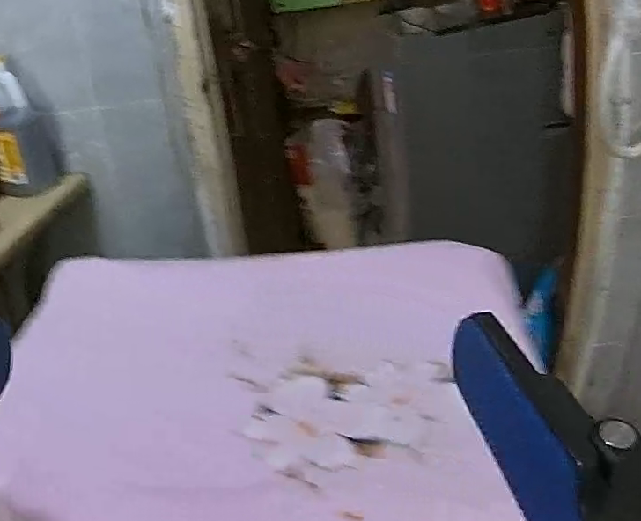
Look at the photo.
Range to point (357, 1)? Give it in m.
1.862 m
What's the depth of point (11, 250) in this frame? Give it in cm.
68.8 cm
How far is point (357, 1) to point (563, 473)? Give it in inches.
80.7 in
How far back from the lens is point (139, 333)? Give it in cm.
49.8 cm
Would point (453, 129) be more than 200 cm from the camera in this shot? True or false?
false
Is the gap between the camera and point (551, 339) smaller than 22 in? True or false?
false
